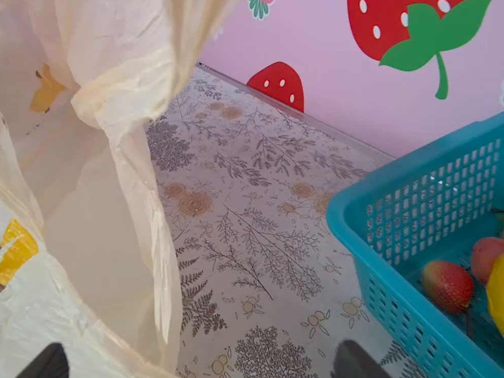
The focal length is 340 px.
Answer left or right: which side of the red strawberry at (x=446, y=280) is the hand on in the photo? left
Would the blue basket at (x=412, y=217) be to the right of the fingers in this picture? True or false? true
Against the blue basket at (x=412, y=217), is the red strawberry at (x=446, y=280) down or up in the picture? down
